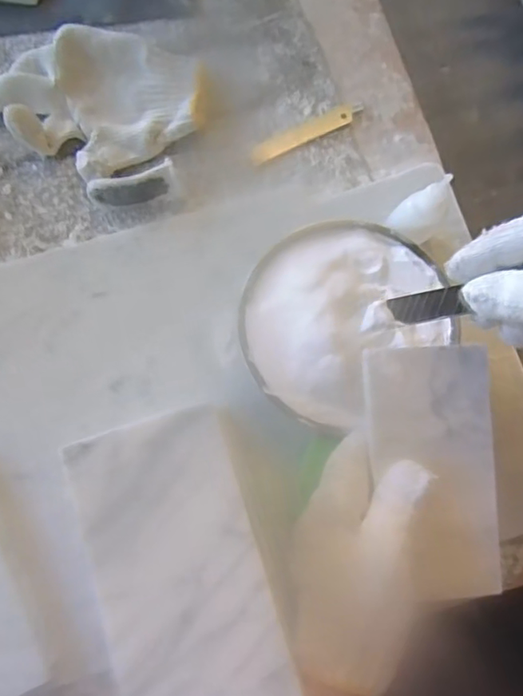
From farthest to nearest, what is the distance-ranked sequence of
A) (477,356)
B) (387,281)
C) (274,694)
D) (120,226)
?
(120,226), (387,281), (477,356), (274,694)

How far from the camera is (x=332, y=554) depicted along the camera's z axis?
11.32 inches

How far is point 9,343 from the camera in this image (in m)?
0.40

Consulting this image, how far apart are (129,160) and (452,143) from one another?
123.7 cm

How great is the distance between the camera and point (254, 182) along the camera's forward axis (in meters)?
0.45

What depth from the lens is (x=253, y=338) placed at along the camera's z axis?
0.37m

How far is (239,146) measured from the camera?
0.45 metres

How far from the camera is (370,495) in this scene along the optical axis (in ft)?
1.04

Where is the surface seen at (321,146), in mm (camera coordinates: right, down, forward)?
(50, -168, 458)

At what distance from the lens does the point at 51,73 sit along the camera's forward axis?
0.44m

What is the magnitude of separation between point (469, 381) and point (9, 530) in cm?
31.8

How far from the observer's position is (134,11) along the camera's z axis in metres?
0.48

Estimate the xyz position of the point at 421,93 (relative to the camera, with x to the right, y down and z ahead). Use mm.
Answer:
(415, -658, 1428)

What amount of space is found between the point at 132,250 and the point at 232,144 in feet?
0.40

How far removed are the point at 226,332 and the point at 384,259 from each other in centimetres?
12.6

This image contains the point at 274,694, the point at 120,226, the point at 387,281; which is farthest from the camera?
the point at 120,226

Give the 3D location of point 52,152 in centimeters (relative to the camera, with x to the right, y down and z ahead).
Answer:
(-17.0, -15.8, 44.2)

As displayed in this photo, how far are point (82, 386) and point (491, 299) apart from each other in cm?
28.2

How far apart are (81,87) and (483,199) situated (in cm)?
126.1

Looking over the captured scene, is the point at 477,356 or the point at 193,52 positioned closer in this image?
the point at 477,356

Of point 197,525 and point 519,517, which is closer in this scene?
point 197,525

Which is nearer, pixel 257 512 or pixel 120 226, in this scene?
pixel 257 512

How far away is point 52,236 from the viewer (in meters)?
0.44
